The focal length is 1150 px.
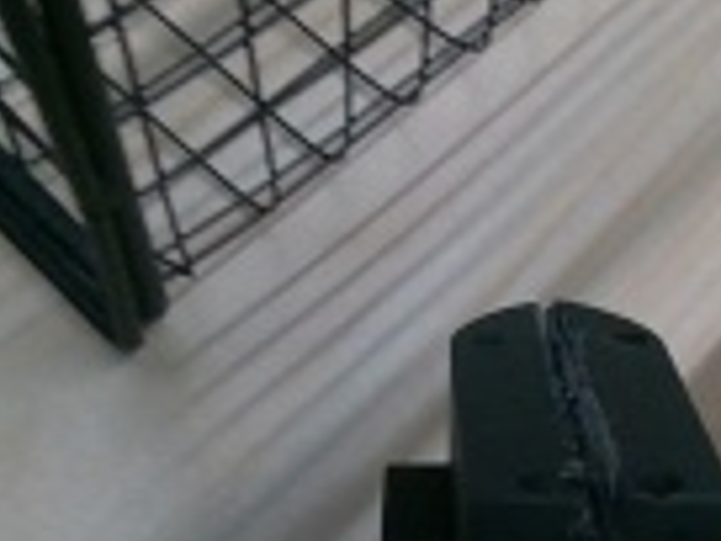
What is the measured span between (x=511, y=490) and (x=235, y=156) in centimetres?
9.0

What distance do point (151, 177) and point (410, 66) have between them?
0.130 ft

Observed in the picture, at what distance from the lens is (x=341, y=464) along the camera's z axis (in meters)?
0.138

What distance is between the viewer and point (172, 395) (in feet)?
0.467

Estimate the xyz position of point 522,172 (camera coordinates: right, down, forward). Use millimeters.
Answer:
(22, -13, 156)

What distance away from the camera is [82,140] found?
0.105 meters

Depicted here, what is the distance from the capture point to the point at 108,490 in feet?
0.449

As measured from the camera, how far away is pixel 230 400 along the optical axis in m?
0.142

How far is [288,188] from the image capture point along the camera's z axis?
154mm

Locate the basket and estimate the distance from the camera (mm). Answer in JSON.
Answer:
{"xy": [92, 220], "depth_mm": 116}

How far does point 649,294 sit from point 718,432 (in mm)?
20

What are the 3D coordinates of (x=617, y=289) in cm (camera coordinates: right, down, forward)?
(3.4, 0.2, 14.8)

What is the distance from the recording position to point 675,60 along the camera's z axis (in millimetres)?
165

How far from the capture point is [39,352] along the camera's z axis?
146mm
